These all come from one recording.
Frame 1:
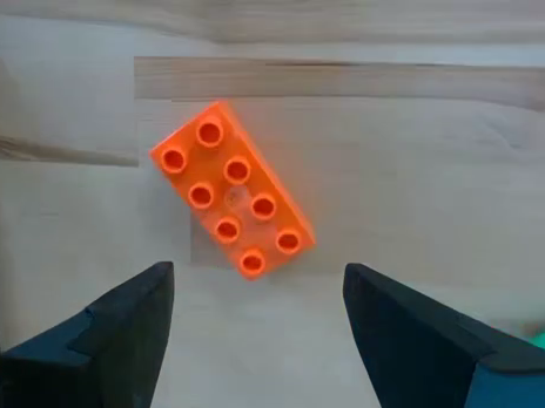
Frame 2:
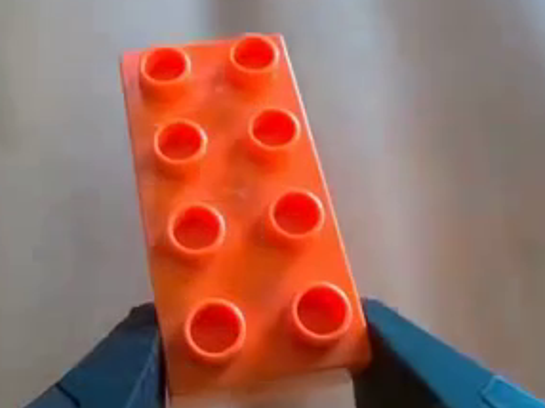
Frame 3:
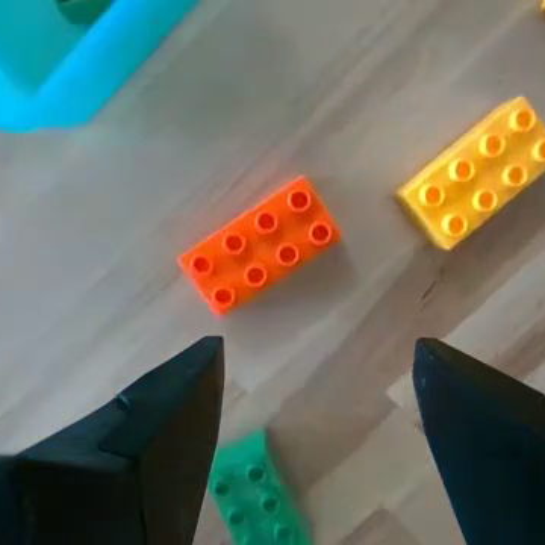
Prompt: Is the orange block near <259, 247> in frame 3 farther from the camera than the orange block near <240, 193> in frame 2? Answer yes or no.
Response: Yes

